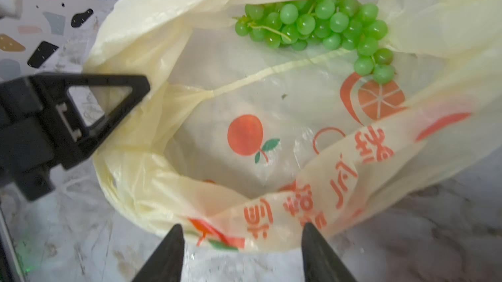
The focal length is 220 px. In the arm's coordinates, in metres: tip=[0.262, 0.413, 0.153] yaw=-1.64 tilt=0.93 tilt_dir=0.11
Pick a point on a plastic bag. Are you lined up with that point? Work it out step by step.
Plastic bag: pixel (211, 160)
Spot straight below the gripper: (269, 231)
Gap right in the image ≈ -0.069 m
Gap up in the image ≈ 0.063 m
Image right, in the arm's axes = (cos(yaw), sin(yaw)) = (cos(-1.64), sin(-1.64)) = (-0.069, -0.998)
Image up, in the arm's axes = (-sin(yaw), cos(yaw)) = (0.998, -0.069)
Move = gap right × image right + gap up × image up = -0.069 × (-0.069, -0.998) + 0.063 × (0.998, -0.069) = (0.068, 0.065) m
Target = tip + move = (0.262, 0.413) + (0.068, 0.065) = (0.330, 0.478) m
Length of the move = √(0.068² + 0.065²) = 0.094 m
Lined up (within 0.02 m)? 0.094 ≥ 0.02, so no
